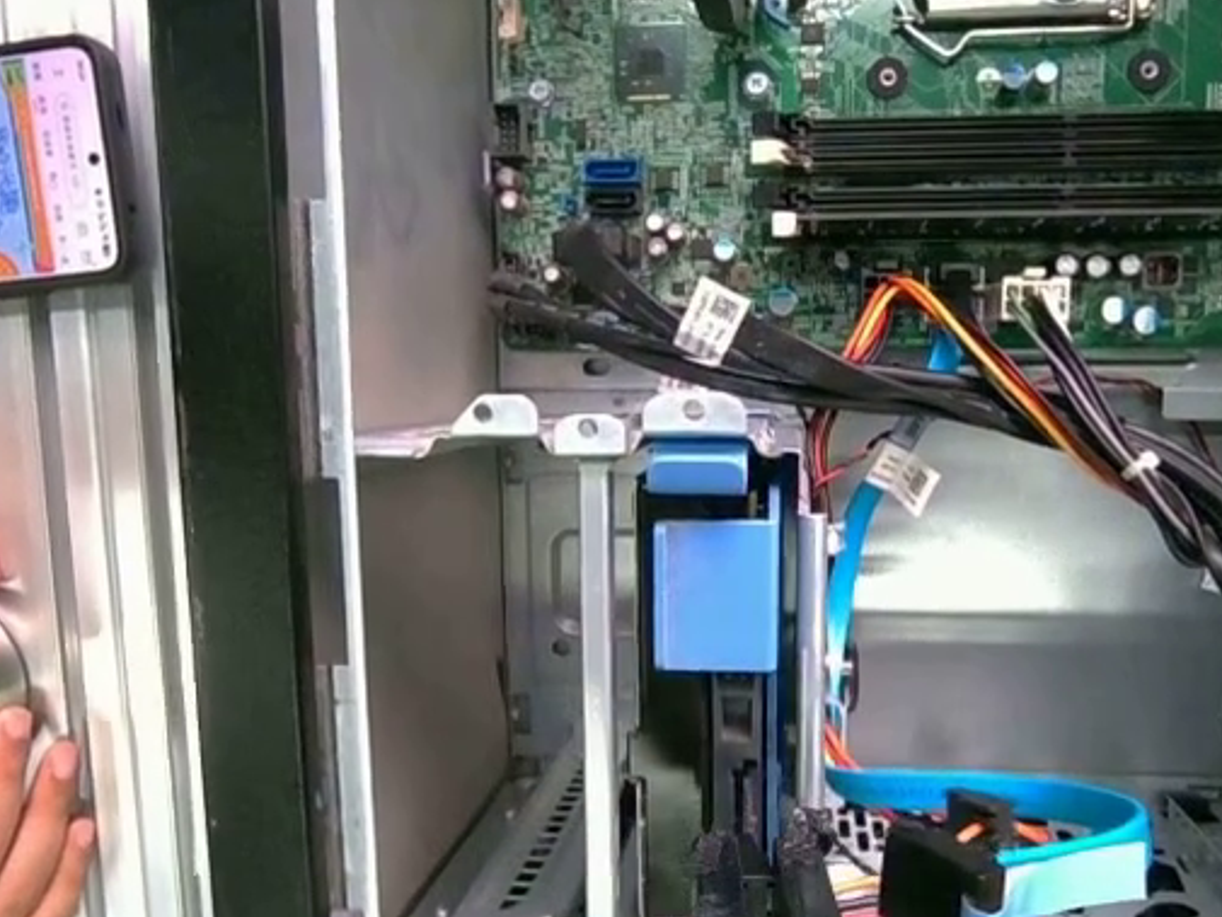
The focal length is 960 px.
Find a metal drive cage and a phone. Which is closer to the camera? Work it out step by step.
Metal drive cage: pixel (555, 427), depth: about 16.2 cm
Phone: pixel (20, 163), depth: about 31.8 cm
Depths: 16.2 < 31.8
Answer: metal drive cage
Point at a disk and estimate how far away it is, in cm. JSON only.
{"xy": [715, 591], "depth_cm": 16.4}
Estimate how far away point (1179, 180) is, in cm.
27.5
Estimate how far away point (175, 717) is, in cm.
35.3
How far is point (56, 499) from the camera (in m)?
0.35
